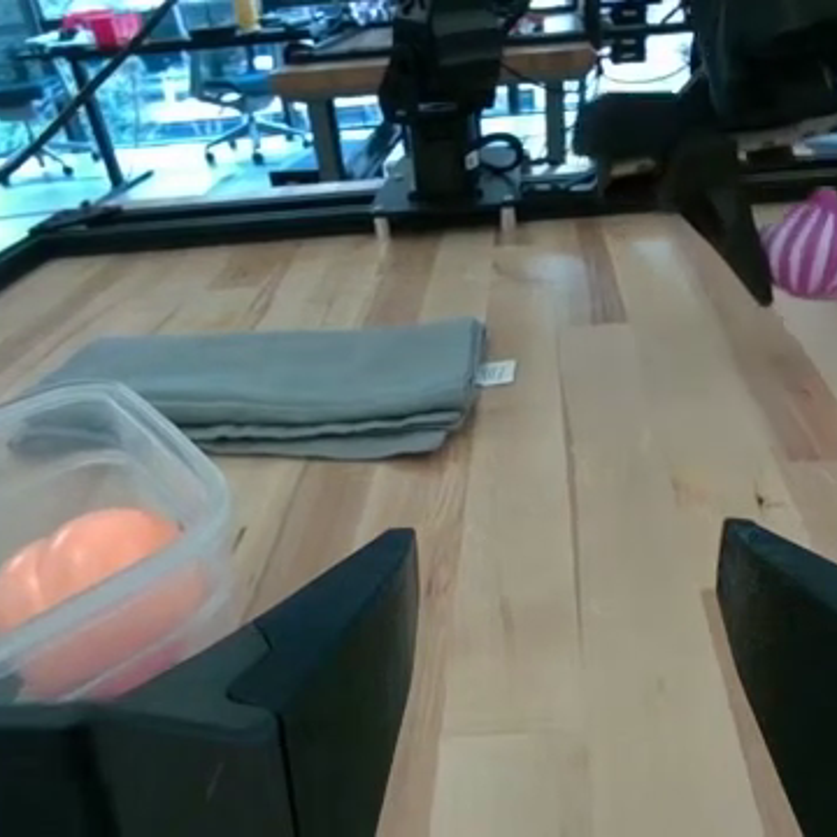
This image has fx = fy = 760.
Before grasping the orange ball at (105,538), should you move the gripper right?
No.

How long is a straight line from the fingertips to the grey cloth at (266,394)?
Approx. 31.2 centimetres.

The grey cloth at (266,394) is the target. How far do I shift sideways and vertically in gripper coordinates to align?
Left by 12.9 centimetres, then down by 6.2 centimetres.

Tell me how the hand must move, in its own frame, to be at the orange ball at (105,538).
Left by 11.6 centimetres, then down by 4.3 centimetres, then forward by 8.5 centimetres.

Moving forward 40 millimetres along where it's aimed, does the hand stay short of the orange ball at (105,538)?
Yes.

